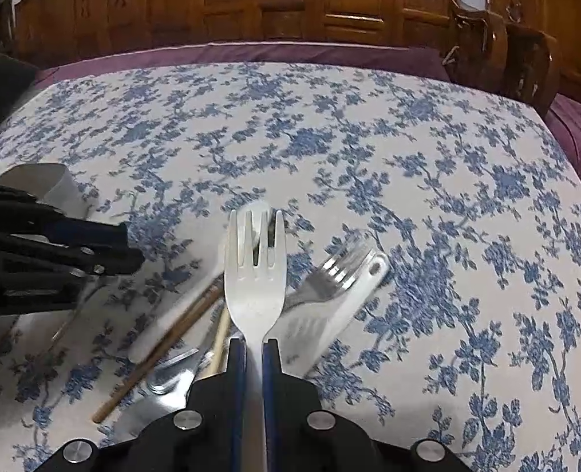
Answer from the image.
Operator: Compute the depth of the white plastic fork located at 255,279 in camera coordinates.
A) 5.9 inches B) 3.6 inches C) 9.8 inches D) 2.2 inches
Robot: A) 5.9 inches
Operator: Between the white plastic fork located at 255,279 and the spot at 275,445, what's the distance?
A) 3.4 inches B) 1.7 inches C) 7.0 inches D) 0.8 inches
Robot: A) 3.4 inches
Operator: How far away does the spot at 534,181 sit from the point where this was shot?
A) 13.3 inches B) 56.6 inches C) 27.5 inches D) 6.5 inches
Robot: A) 13.3 inches
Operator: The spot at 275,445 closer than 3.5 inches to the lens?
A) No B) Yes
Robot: B) Yes
